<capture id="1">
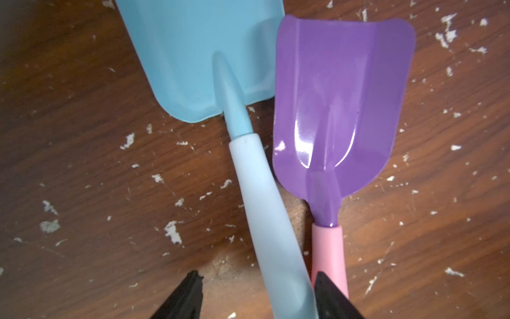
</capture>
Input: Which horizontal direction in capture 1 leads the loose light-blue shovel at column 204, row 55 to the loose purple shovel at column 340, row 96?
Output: Right.
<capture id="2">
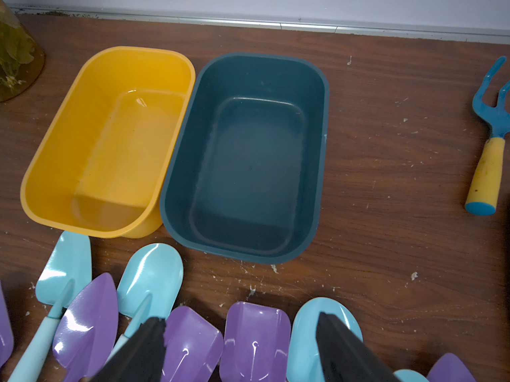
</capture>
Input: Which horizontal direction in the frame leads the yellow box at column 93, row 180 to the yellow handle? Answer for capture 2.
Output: Right.
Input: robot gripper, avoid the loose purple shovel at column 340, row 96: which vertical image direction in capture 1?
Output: Down.
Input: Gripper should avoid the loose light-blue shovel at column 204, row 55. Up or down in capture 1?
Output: Down.
